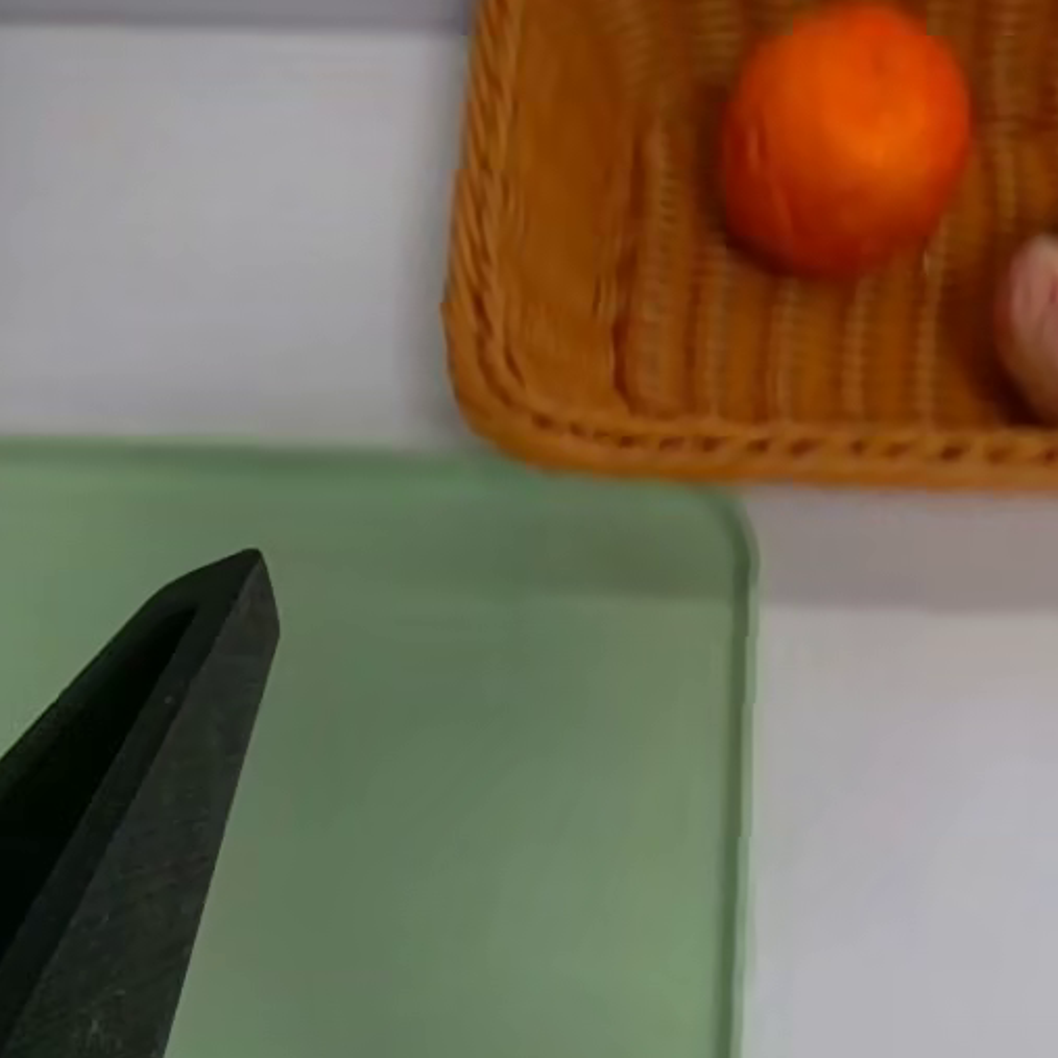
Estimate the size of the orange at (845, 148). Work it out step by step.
Actual span ≈ 7.3 cm
Edge pixels: (845, 5), (845, 274)
Apparent span = 274 − 5 = 269 px
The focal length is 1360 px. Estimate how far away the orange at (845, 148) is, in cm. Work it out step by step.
Distance = focal length × actual span ÷ apparent span = 1360 × 7.3 ÷ 269 = 36.9 cm
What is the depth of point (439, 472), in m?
0.432
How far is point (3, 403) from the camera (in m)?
0.447
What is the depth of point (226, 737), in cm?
10.8
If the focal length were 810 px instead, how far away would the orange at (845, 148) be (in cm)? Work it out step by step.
Distance = focal length × actual span ÷ apparent span = 810 × 7.3 ÷ 269 = 22.0 cm
